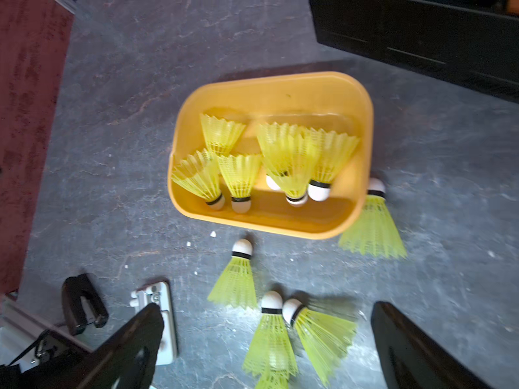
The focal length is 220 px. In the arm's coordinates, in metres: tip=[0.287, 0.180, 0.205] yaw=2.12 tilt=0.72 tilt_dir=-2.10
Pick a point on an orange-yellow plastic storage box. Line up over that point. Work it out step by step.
Orange-yellow plastic storage box: at (321, 100)
Going straight down, the gripper lands at: (327, 260)
Offset right in the image ≈ 0.003 m
Offset up in the image ≈ 0.181 m
Image right, in the arm's axes = (cos(yaw), sin(yaw)) = (cos(2.12), sin(2.12)) = (-0.522, 0.853)
Image up, in the arm's axes = (-sin(yaw), cos(yaw)) = (-0.853, -0.522)
Move = offset right × image right + offset up × image up = 0.003 × (-0.522, 0.853) + 0.181 × (-0.853, -0.522) = (-0.156, -0.092) m
New position = tip + move = (0.287, 0.180) + (-0.156, -0.092) = (0.131, 0.088) m
Length of the move = √((-0.156)² + (-0.092)²) = 0.181 m
Lined up already (within 0.02 m)? 0.181 ≥ 0.02, so no
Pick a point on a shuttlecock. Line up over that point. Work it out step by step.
Shuttlecock: at (199, 173)
Going straight down, the gripper lands at: (327, 260)
Offset right in the image ≈ -0.136 m
Offset up in the image ≈ 0.095 m
Image right, in the arm's axes = (cos(yaw), sin(yaw)) = (cos(2.12), sin(2.12)) = (-0.522, 0.853)
Image up, in the arm's axes = (-sin(yaw), cos(yaw)) = (-0.853, -0.522)
Move = offset right × image right + offset up × image up = -0.136 × (-0.522, 0.853) + 0.095 × (-0.853, -0.522) = (-0.010, -0.166) m
New position = tip + move = (0.287, 0.180) + (-0.010, -0.166) = (0.277, 0.014) m
Length of the move = √((-0.010)² + (-0.166)²) = 0.166 m
Lined up already (within 0.02 m)? 0.166 ≥ 0.02, so no
